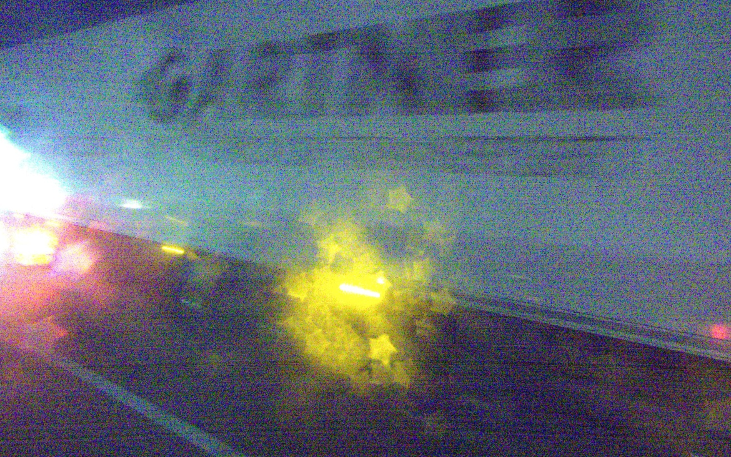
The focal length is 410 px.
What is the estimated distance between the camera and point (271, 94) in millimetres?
4382

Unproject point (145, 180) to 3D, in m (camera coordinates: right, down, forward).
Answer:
(-2.86, -0.60, 5.44)

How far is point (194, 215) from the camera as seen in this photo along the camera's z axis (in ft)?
15.9

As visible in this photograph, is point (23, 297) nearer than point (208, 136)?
No

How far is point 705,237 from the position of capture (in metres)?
2.41

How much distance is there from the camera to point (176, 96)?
5.22m

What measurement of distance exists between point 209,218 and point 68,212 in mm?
3163

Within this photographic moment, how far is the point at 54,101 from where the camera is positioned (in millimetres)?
6905

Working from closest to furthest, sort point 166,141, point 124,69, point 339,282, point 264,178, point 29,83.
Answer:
point 339,282, point 264,178, point 166,141, point 124,69, point 29,83

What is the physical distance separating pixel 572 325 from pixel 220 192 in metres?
3.72

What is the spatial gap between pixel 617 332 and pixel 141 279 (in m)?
5.37

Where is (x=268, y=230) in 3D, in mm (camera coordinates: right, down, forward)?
(-993, 22, 4236)

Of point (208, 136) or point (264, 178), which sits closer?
point (264, 178)

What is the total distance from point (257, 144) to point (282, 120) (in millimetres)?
397

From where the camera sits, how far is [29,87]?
24.4ft

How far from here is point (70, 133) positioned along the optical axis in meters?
6.51

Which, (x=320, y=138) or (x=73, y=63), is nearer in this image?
(x=320, y=138)

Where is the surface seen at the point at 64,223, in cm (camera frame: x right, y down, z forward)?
(-459, -7, 639)

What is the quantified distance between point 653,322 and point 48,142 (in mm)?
8477

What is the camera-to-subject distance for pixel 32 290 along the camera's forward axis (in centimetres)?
668

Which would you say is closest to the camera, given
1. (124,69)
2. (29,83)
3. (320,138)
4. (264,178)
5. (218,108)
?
(320,138)

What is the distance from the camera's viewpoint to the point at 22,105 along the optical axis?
24.6ft

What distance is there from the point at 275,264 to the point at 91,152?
3996 mm
